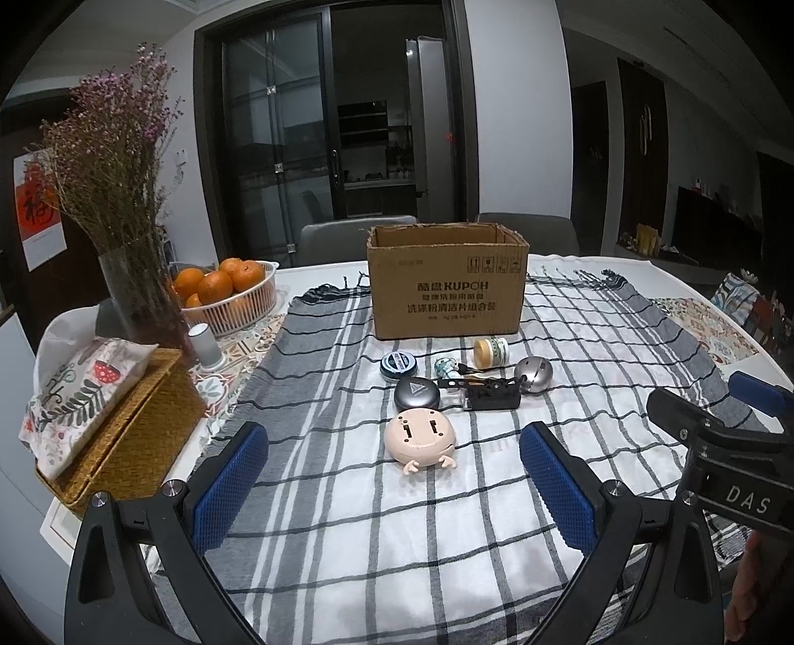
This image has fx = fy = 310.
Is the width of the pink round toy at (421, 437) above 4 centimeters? Yes.
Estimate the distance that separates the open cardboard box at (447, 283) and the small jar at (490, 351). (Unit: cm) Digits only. 11.3
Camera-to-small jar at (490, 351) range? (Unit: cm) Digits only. 38.1
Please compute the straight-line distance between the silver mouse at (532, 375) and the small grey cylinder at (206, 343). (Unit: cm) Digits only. 47.4
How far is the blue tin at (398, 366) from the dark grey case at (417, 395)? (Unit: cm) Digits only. 6.6
